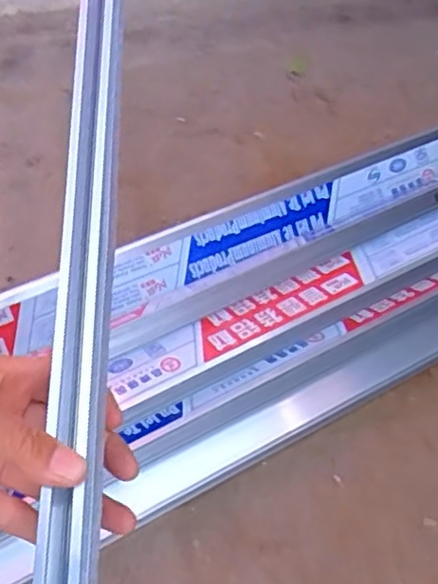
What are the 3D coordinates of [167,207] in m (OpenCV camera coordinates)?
(-0.063, -0.098, 0.778)

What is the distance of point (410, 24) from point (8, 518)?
98.5 centimetres

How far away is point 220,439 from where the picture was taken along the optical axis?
54.5 centimetres

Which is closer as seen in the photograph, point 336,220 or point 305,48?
point 336,220

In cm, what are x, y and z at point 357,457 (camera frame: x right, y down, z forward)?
(11.4, 14.0, 57.0)

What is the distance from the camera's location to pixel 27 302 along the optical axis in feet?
1.92

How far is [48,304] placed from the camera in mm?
585

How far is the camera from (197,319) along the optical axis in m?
0.60

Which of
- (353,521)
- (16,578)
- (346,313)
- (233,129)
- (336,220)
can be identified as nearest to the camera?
(16,578)

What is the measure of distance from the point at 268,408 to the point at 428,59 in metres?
0.64

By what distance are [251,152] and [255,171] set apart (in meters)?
0.04

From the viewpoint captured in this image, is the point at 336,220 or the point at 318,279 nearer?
the point at 318,279

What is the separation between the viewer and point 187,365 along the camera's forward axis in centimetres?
55.2

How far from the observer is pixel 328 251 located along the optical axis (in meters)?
0.65

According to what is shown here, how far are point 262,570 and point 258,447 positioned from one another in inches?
3.83

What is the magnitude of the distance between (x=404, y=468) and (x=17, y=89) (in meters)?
0.71

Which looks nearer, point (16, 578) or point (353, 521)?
point (16, 578)

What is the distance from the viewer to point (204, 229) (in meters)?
0.66

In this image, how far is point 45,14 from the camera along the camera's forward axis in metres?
1.09

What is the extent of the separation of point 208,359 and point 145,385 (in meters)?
0.06

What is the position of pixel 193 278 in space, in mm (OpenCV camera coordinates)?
(-27, -13, 662)

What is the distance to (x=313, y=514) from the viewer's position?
0.53m

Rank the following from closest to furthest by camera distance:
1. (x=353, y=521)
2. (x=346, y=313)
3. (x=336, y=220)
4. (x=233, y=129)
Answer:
(x=353, y=521)
(x=346, y=313)
(x=336, y=220)
(x=233, y=129)
